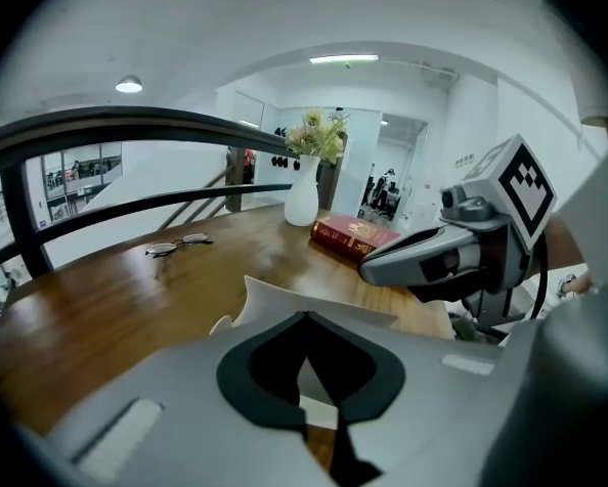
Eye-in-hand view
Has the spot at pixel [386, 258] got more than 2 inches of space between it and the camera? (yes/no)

Yes.

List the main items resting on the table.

Glasses, vase of flowers, red book, pale curved object

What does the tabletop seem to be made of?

Polished brown wood

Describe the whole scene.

A wrist or gripper camera looks over a brown table in a bright, white-walled indoor space, with dark gripper jaws in the foreground. Several everyday items rest on the table, and a second gripper with a black-and-white marker reaches in from the right. A dark railing runs along the left, and a doorway opens to another room behind.

